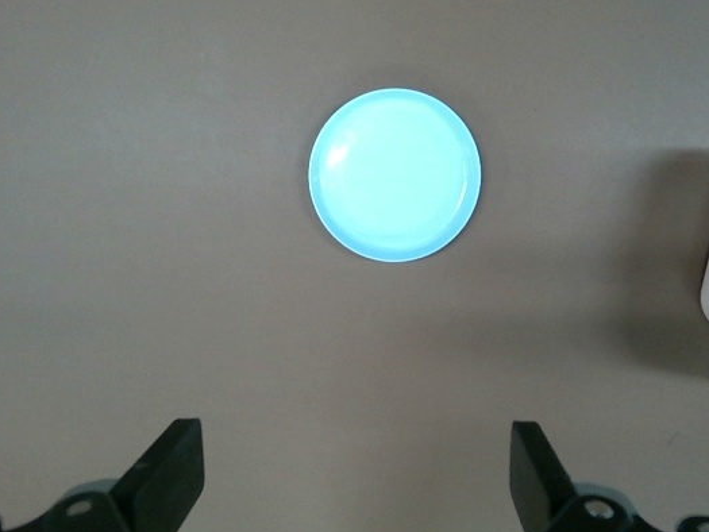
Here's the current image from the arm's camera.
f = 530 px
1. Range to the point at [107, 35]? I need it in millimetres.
About 573 mm from the camera.
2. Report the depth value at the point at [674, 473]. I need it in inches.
About 23.9 in.
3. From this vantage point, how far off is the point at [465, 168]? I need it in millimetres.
561 mm from the camera.
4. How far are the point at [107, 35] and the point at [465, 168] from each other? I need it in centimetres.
I get 41.3 cm.
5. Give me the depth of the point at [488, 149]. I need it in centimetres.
Its depth is about 56.6 cm.
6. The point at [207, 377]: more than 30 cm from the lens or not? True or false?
true
